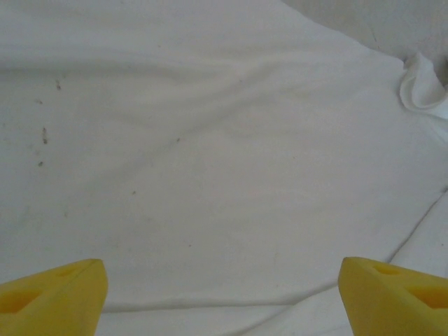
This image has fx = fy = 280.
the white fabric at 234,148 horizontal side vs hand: right
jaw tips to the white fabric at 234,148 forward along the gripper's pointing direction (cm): 13
